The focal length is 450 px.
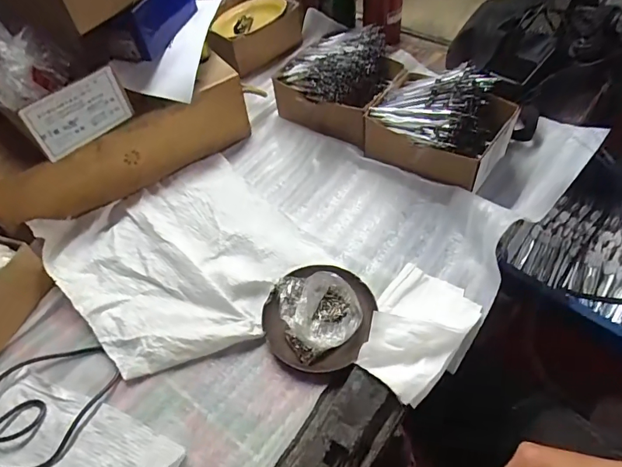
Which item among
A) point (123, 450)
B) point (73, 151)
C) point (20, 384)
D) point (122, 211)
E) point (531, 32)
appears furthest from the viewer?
point (531, 32)

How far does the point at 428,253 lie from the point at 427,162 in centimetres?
11.1

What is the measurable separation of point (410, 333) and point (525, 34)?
1.649 feet

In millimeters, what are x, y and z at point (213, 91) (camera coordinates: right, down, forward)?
(-120, -176, 555)

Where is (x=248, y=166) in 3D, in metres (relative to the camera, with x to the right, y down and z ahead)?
(-0.085, -0.091, 0.613)

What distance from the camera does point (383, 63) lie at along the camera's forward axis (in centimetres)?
63.5

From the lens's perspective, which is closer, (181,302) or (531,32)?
(181,302)

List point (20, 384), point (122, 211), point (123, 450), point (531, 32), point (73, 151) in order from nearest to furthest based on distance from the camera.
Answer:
1. point (123, 450)
2. point (20, 384)
3. point (73, 151)
4. point (122, 211)
5. point (531, 32)

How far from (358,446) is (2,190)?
46.5 centimetres

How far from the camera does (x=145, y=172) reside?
0.594 metres

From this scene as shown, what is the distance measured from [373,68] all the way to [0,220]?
506 millimetres

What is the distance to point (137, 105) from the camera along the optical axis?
538 millimetres

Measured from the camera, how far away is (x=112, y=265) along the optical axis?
52.2 cm

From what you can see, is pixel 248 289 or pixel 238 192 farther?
pixel 238 192

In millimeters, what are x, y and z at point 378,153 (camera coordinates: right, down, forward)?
(89, -104, 587)

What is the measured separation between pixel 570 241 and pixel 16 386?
2.375ft

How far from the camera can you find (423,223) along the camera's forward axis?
0.548 meters

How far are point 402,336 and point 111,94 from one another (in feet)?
1.355

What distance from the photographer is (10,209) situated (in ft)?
1.697

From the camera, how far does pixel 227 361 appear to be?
18.03 inches

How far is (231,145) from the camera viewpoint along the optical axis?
2.121ft

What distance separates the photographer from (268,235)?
0.540 metres

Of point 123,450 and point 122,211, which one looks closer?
point 123,450
